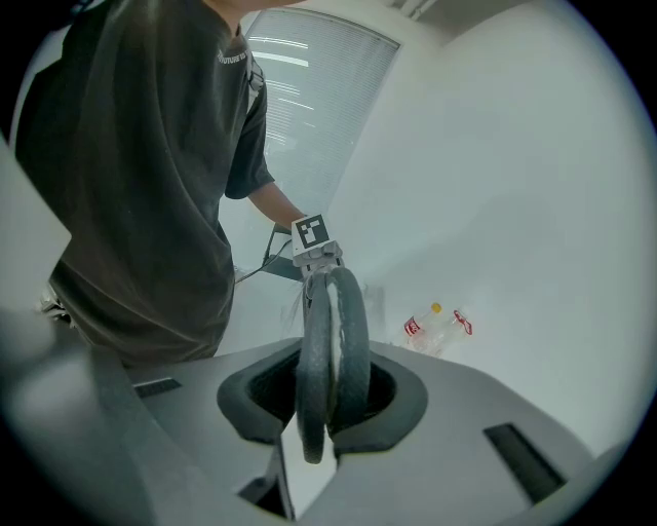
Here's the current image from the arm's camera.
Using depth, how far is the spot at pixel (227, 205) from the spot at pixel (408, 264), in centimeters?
I get 137 cm.

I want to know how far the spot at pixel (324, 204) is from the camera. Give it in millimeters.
Roughly 1227 mm.

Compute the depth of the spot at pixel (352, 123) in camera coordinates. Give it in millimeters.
About 891 mm.

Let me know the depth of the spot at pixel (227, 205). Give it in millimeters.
The depth is 1136 mm.

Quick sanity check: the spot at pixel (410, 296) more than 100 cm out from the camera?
no

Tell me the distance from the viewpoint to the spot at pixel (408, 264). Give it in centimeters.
The camera is 54 cm from the spot at pixel (408, 264).

